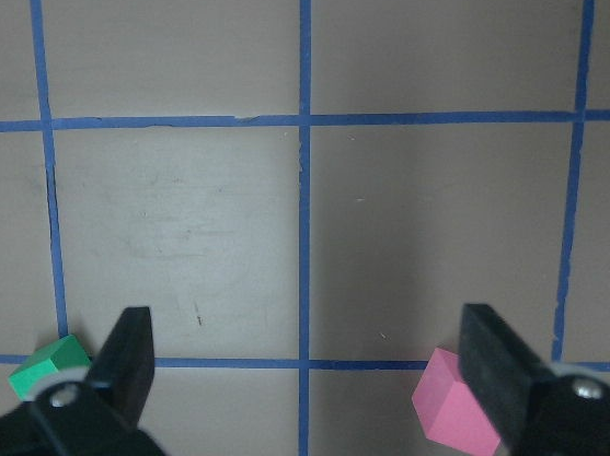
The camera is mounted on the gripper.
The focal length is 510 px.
Input: What's the along-axis gap between the gripper tips and the pink cube located at (452, 418)?
Output: around 24.2cm
Input: What's the along-axis gap between the gripper tips and the green cube located at (64, 354)?
Output: around 29.3cm
Input: Left or right: where is the green cube located at (64, 354) relative to the jaws?
Output: left
Input: Looking at the image, is the pink cube located at (452, 418) situated on the gripper's left or right?
Output: right
